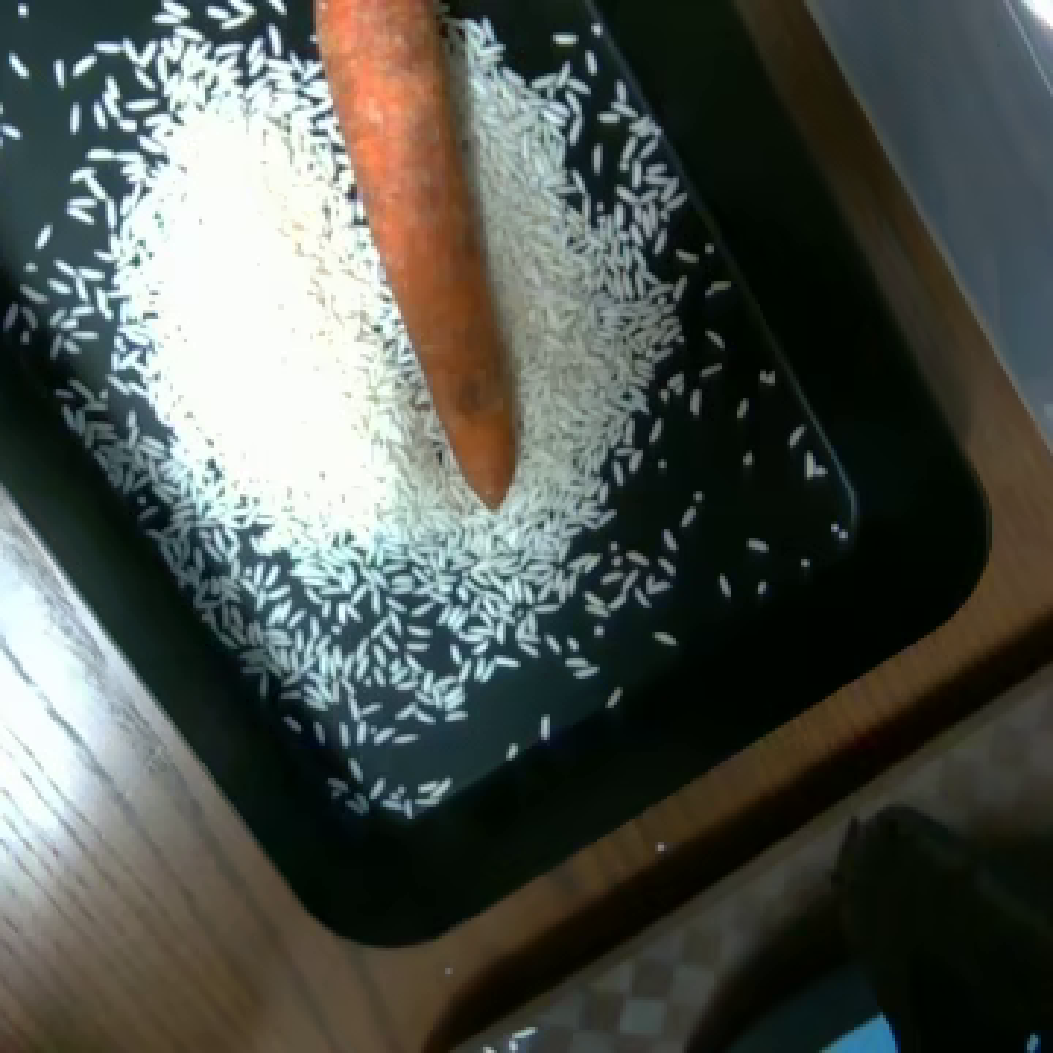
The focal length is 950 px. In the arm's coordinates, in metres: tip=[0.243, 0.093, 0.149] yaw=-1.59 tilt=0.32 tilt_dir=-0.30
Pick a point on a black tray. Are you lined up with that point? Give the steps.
Black tray: pixel (390, 876)
Going straight down, the gripper lands at: (335, 570)
Offset right in the picture ≈ 0.014 m
Offset up in the picture ≈ -0.081 m
Picture right, in the arm's axes = (cos(yaw), sin(yaw)) = (cos(-1.59), sin(-1.59)) = (-0.019, -1.000)
Picture up, in the arm's axes = (-sin(yaw), cos(yaw)) = (1.000, -0.019)
Move = offset right · picture right + offset up · picture up = 0.014 · (-0.019, -1.000) + (-0.081) · (1.000, -0.019) = (-0.081, -0.012) m
Target = tip + move = (0.243, 0.093) + (-0.081, -0.012) = (0.162, 0.081) m
Distance to move = √((-0.081)² + (-0.012)²) = 0.082 m
Lined up (within 0.02 m)? 0.082 ≥ 0.02, so no
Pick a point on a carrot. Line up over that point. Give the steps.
Carrot: pixel (381, 48)
Going straight down, the gripper lands at: (335, 570)
Offset right in the picture ≈ 0.009 m
Offset up in the picture ≈ 0.120 m
Picture right, in the arm's axes = (cos(yaw), sin(yaw)) = (cos(-1.59), sin(-1.59)) = (-0.019, -1.000)
Picture up, in the arm's axes = (-sin(yaw), cos(yaw)) = (1.000, -0.019)
Move = offset right · picture right + offset up · picture up = 0.009 · (-0.019, -1.000) + 0.120 · (1.000, -0.019) = (0.120, -0.011) m
Target = tip + move = (0.243, 0.093) + (0.120, -0.011) = (0.363, 0.082) m
Distance to move = √(0.120² + (-0.011)²) = 0.121 m
Already lined up (within 0.02 m)? 0.121 ≥ 0.02, so no
